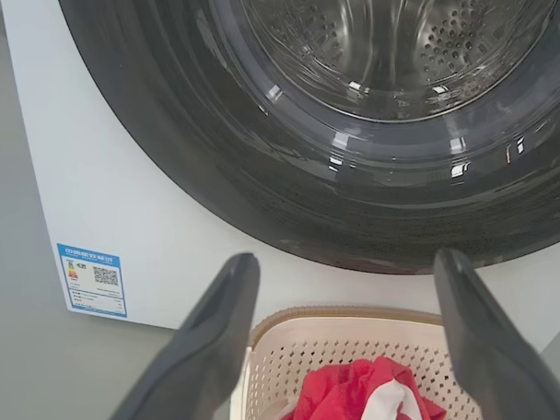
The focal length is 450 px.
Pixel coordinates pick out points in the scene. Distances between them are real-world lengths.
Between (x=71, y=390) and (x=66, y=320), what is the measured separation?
3.64 inches

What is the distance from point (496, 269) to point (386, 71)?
244 mm

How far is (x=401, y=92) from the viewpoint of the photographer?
41.3cm

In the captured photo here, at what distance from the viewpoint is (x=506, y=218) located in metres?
0.398

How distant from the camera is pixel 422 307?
1.687 feet

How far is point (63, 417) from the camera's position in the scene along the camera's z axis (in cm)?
48.5

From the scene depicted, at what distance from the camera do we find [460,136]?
41.4cm

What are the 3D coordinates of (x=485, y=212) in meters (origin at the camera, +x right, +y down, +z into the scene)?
(0.196, 0.002, 0.403)

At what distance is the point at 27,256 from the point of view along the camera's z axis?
0.627 meters

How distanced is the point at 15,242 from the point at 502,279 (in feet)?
2.039

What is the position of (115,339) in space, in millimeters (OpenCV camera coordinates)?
(-194, 155, 560)

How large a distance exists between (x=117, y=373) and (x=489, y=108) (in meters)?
0.491

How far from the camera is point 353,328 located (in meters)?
0.509

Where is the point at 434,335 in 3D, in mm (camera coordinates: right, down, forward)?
(183, 150, 507)

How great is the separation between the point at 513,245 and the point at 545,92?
0.144 metres

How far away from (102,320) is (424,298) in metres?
0.393

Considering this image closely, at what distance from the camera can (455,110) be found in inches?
16.14

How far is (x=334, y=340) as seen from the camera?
0.512 m
